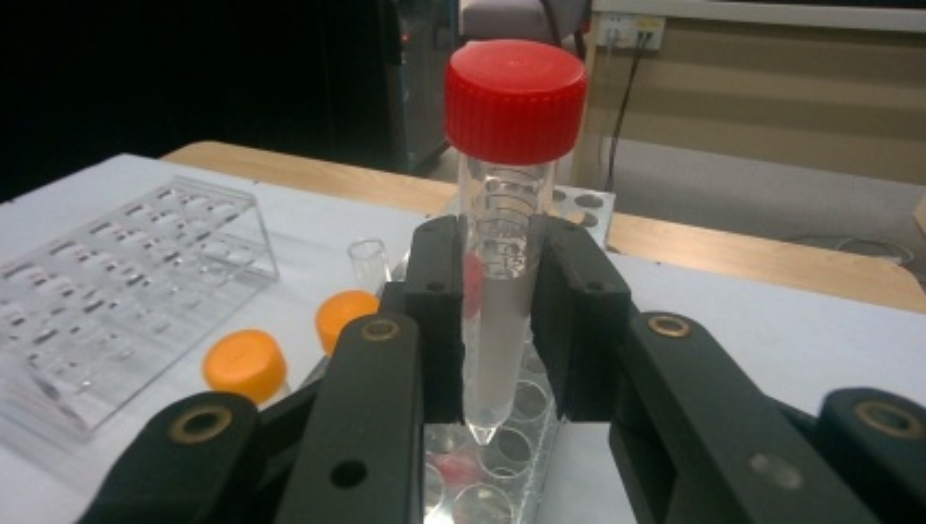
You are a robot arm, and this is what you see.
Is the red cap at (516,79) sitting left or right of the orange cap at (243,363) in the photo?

right

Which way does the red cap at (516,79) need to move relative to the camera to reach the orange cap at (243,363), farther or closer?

farther

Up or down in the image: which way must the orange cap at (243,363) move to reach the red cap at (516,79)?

up

